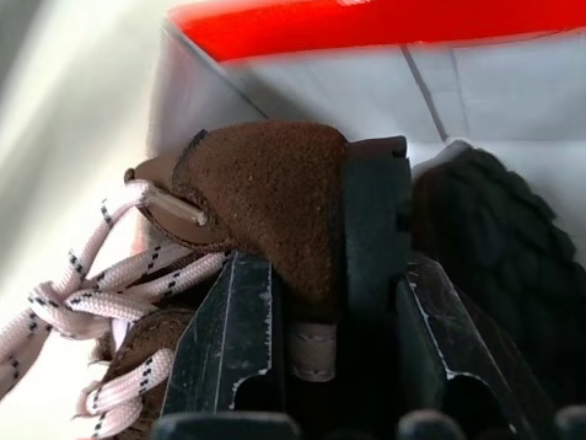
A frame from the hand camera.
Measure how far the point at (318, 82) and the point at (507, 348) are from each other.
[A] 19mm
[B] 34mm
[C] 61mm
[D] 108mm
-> [D] 108mm
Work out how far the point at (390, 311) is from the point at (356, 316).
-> 6mm
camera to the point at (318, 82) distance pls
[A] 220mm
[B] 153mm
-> [B] 153mm
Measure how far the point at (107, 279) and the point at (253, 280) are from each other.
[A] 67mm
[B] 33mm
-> [B] 33mm
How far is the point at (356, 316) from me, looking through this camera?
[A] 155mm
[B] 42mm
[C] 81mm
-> [C] 81mm
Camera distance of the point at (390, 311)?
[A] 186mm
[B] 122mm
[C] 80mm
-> [C] 80mm
